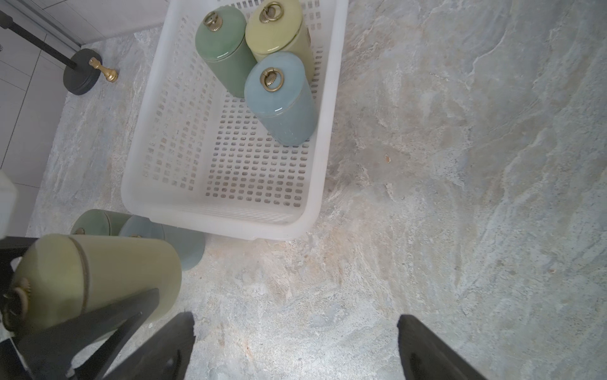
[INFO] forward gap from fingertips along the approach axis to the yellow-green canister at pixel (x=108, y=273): 4.6 cm
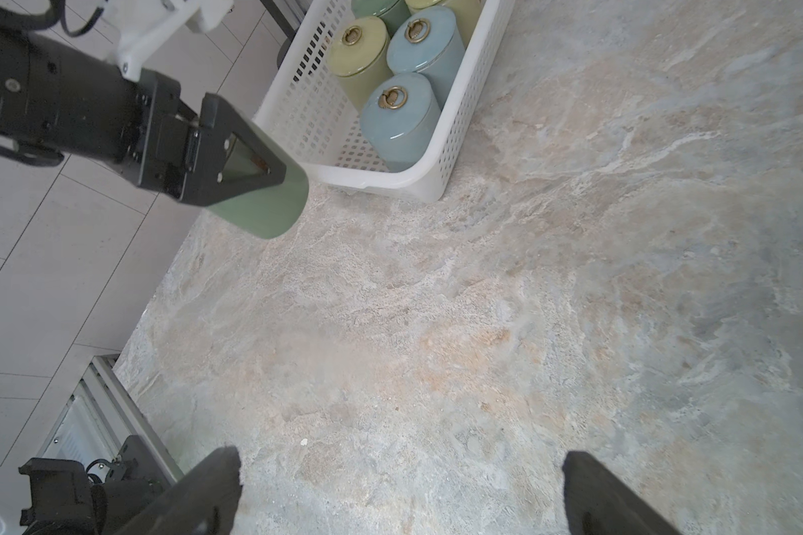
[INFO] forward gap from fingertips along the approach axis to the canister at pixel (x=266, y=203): 22.9 cm
